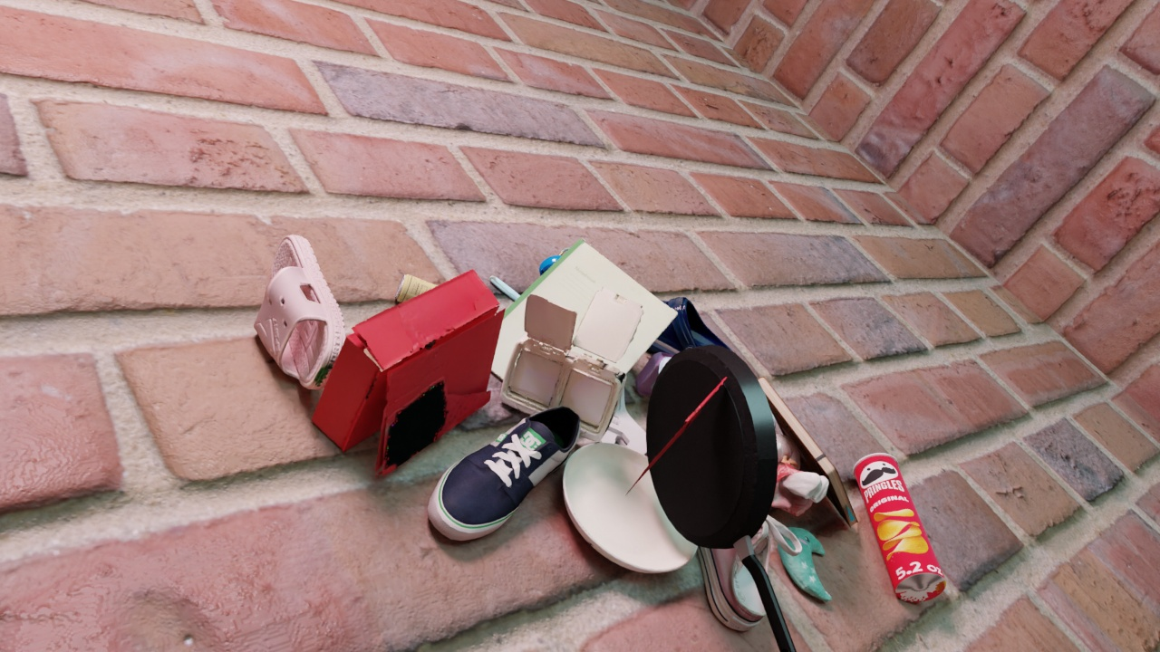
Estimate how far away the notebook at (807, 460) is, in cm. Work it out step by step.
Opposite edges: (760, 377), (856, 523)
Actual size across the view ≈ 24.2 cm
Size in the image = √((856 - 760)² + (523 - 377)²) = 175 px
Focal length ≈ 830 px
Distance = focal length · actual size / size in the image = 830 · 24.2 / 175 = 114.8 cm
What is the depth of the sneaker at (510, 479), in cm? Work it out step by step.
Opposite edges: (564, 406), (441, 535)
Actual size across the view ≈ 19.7 cm
Size in the image = √((564 - 441)² + (535 - 406)²) = 178 px
Distance = focal length · actual size / size in the image = 830 · 19.7 / 178 = 91.9 cm
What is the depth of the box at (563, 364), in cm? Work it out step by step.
Opposite edges: (621, 296), (581, 434)
Actual size across the view ≈ 17.0 cm
Size in the image = √((621 - 581)² + (434 - 296)²) = 144 px
Distance = focal length · actual size / size in the image = 830 · 17.0 / 144 = 98.0 cm
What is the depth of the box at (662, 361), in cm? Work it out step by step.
Opposite edges: (635, 390), (745, 362)
Actual size across the view ≈ 16.6 cm
Size in the image = √((745 - 635)² + (390 - 362)²) = 114 px
Distance = focal length · actual size / size in the image = 830 · 16.6 / 114 = 120.9 cm
